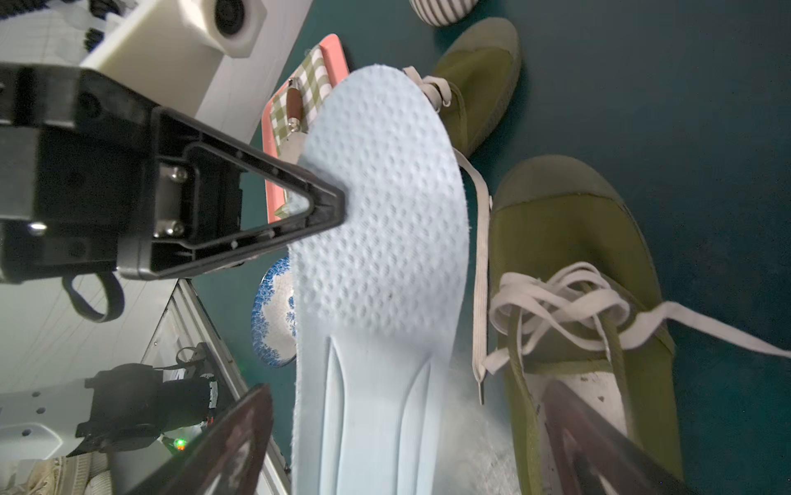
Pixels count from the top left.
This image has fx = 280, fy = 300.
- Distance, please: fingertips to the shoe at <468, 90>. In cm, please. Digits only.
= 25.5
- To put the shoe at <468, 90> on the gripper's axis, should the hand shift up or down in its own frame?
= up
